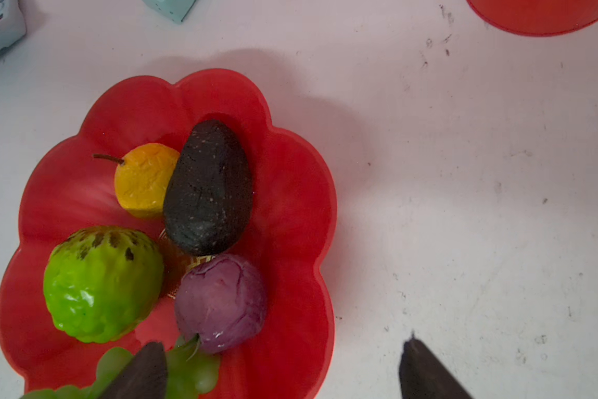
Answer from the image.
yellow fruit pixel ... x=144, y=176
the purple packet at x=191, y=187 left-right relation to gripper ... not in frame
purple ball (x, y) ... x=222, y=301
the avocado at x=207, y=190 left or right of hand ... left
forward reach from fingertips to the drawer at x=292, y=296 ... no drawer in view
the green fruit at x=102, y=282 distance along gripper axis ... 9.9 cm
